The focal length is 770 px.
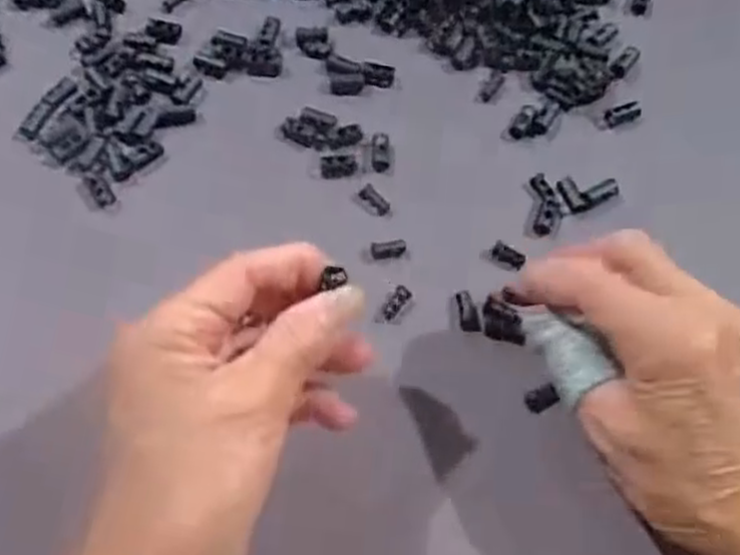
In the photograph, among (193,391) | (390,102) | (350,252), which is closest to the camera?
(193,391)

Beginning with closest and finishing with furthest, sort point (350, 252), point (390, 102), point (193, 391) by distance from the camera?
point (193, 391) → point (350, 252) → point (390, 102)

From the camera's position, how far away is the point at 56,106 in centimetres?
39.8

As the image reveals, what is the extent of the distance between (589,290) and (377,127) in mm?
165

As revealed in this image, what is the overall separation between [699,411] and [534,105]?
0.206 metres

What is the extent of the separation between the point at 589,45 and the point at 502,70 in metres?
0.055

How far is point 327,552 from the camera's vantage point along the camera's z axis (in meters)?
0.294

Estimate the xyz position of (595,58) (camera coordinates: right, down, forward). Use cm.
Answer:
(12.7, -12.3, 43.6)

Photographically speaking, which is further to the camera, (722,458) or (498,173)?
(498,173)

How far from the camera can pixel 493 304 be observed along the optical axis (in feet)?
1.186

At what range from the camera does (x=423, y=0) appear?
0.436 metres

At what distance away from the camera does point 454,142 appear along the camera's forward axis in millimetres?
407

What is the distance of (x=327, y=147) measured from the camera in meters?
0.400

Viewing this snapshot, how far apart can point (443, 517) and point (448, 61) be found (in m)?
0.248

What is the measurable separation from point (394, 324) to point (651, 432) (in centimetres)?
12.7

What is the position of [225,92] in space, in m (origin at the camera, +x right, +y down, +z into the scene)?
(-0.077, -0.098, 0.412)

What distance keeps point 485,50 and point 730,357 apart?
23.4 cm

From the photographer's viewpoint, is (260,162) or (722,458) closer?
(722,458)

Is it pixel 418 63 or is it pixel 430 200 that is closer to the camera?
pixel 430 200

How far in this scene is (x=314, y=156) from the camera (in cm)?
39.9

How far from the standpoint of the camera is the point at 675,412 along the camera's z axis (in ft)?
0.874

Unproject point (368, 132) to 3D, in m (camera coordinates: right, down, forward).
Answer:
(-0.001, -0.076, 0.404)

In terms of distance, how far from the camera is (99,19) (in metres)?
0.429
